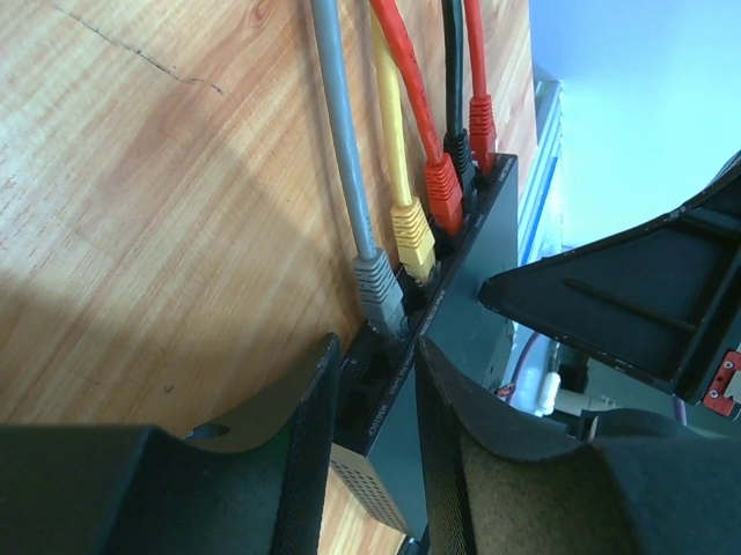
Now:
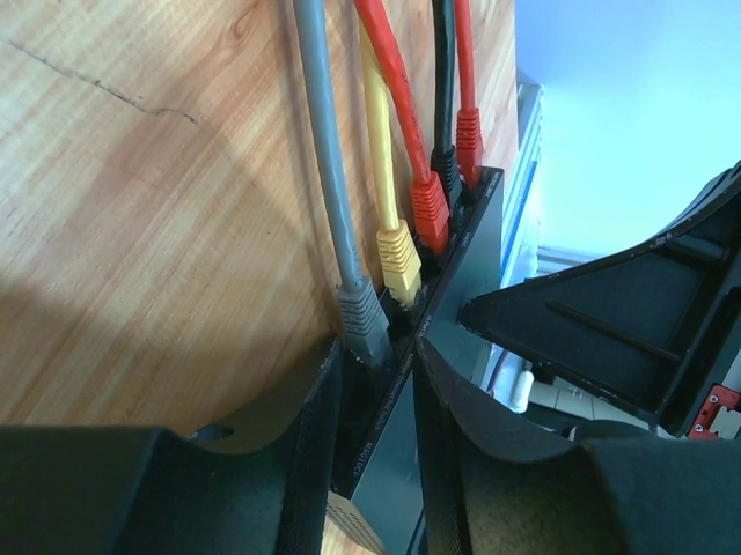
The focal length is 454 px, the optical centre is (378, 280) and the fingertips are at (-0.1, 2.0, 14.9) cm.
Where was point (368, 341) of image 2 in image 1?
[383, 309]
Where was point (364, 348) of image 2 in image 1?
[379, 316]
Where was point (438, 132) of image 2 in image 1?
[449, 116]
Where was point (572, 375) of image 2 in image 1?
[587, 347]
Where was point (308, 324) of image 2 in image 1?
[323, 300]
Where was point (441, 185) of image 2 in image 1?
[453, 166]
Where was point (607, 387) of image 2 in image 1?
[622, 359]
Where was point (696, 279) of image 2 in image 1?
[712, 252]
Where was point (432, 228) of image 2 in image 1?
[445, 208]
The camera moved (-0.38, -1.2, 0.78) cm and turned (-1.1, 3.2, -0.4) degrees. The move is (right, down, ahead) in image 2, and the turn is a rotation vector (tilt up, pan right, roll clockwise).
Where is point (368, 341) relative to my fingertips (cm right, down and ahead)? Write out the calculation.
Match in image 1: (383, 309)
Lens distortion: small
Corrected for the turn = (383, 309) rotated by (1.1, -3.2, 0.4) degrees = (357, 300)
Parallax in y = 300 - 341 = -41 px
Pixels from centre = 300 - 280 = 20 px
Depth = (focal length · move down - pixels from centre · move ahead) / parallax = (454 · (-1.2) - 20 · 0.78) / (-41) = (-544.8 - 15.6) / (-41) = -560.4 / (-41) = 13.7 cm
Right of the camera = (x - centre x) · depth / focal length = (368 - 378) · 13.7 / 454 = -0.3 cm
Down from the camera = (y - centre y) · depth / focal length = (341 - 280) · 13.7 / 454 = 1.8 cm
From the fingertips = (right, down, depth) - fingertips = (-0.3, 1.8, 13.7) - (-0.1, 2.0, 14.9) = (-0.2, -0.2, -1.2) cm
Between the fingers? maybe
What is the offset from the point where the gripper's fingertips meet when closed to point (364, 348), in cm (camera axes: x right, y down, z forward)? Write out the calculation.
Match in image 1: (379, 316)
Lens distortion: small
Corrected for the turn = (379, 316) rotated by (1.1, -3.2, 0.4) degrees = (353, 307)
Parallax in y = 307 - 348 = -41 px
Pixels from centre = 307 - 280 = 27 px
Depth = (focal length · move down - pixels from centre · move ahead) / parallax = (454 · (-1.2) - 27 · 0.78) / (-41) = (-544.8 - 21.06) / (-41) = -565.86 / (-41) = 13.8 cm
Right of the camera = (x - centre x) · depth / focal length = (364 - 378) · 13.8 / 454 = -0.4 cm
Down from the camera = (y - centre y) · depth / focal length = (348 - 280) · 13.8 / 454 = 2.1 cm
From the fingertips = (right, down, depth) - fingertips = (-0.4, 2.1, 13.8) - (-0.1, 2.0, 14.9) = (-0.3, 0.1, -1.1) cm
Between the fingers? yes
